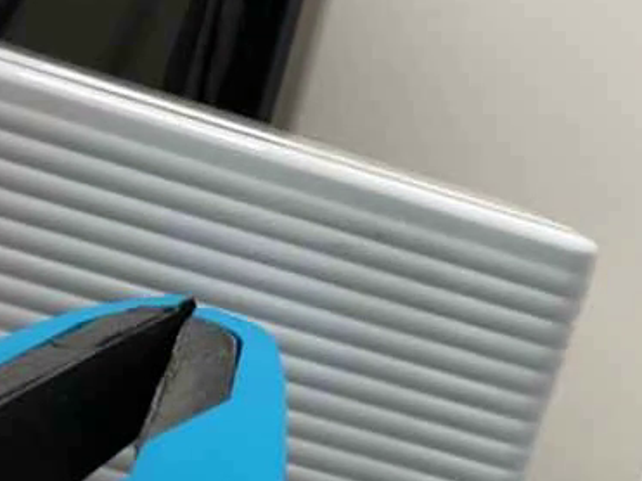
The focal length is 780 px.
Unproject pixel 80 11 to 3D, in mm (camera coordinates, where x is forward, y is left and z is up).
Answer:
(472, 136, 131)

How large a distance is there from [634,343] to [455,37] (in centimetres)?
24.1

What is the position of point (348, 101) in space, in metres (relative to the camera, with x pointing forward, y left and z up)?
(0.564, -0.020, 0.100)

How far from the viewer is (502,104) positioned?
1.690ft

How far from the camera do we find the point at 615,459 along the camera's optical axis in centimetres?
51.3

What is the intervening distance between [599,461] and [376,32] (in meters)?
0.34

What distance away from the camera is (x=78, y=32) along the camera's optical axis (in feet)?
1.56

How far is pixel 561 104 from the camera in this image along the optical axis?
0.50 m

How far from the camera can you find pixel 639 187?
1.648ft

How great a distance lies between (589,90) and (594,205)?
7.6 centimetres

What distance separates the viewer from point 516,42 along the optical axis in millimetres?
511

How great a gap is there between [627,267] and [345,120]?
0.733 feet

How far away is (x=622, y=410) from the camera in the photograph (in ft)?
1.68

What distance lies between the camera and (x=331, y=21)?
1.875 ft

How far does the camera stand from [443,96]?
53.2cm

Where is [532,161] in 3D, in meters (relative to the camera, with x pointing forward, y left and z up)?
(0.510, -0.140, 0.053)
